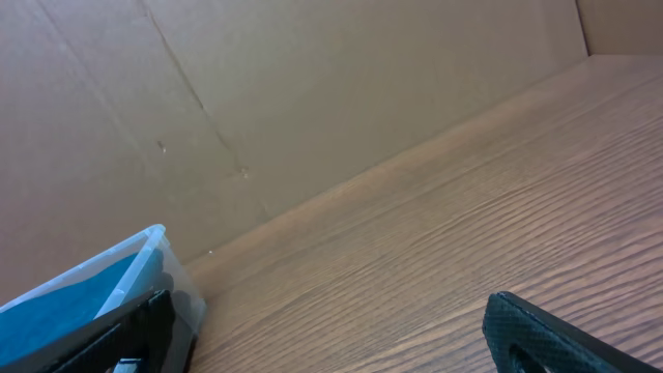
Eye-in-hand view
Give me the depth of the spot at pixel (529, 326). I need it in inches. 2.9 in
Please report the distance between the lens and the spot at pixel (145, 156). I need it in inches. 23.4 in
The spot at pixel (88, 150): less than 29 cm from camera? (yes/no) no
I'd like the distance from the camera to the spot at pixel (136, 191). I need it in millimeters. 612 mm
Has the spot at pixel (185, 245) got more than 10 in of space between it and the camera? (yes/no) yes
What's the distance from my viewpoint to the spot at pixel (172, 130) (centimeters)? 58.5 cm
